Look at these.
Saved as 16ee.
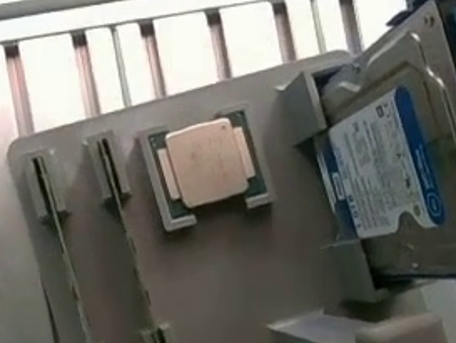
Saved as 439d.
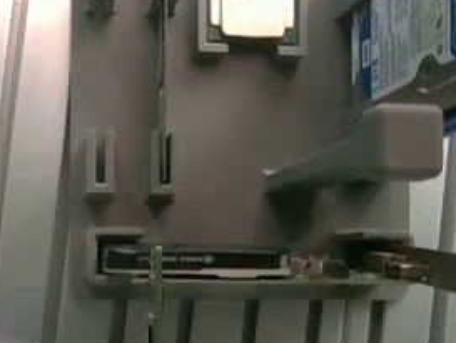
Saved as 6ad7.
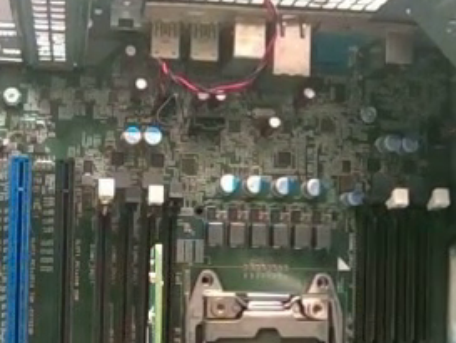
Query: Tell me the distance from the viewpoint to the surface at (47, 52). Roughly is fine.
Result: 29 cm.
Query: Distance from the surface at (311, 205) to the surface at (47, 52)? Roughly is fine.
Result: 14 cm.
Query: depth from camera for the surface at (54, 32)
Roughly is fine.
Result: 26 cm.
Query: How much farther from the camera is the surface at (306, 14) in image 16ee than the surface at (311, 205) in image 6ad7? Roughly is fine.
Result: 9 cm.
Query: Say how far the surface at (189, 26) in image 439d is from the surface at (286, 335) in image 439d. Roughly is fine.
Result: 19 cm.
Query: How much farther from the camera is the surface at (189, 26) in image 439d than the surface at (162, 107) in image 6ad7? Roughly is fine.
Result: 9 cm.
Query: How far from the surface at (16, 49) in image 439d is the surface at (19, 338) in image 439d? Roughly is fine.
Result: 17 cm.
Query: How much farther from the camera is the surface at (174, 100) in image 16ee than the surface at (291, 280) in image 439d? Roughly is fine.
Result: 6 cm.
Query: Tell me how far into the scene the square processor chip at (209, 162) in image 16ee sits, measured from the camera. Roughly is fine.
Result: 37 cm.
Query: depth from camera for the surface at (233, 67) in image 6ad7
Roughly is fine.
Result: 31 cm.
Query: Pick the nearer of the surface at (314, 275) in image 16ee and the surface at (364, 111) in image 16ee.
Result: The surface at (364, 111) in image 16ee.
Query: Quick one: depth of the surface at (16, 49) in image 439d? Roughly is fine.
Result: 39 cm.
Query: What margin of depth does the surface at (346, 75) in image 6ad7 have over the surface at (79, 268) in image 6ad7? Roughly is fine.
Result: 5 cm.
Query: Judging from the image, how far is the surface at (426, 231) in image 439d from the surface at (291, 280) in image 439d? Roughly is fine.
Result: 14 cm.
